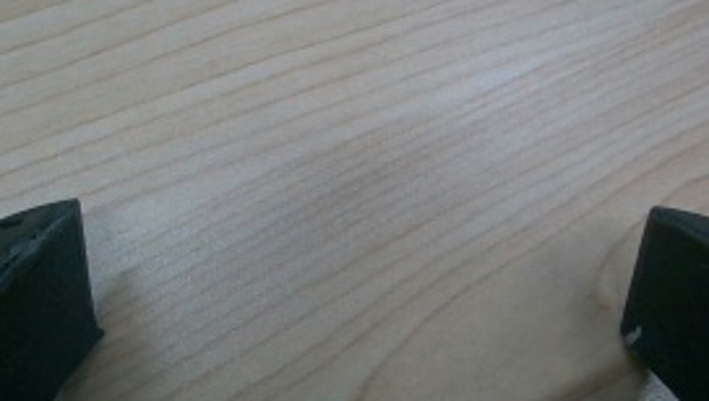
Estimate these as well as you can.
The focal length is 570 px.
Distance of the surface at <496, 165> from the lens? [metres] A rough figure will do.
Approximately 0.11 m.
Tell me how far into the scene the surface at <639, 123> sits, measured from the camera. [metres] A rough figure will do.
Approximately 0.12 m.
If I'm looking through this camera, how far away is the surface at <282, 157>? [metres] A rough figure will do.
Approximately 0.11 m.
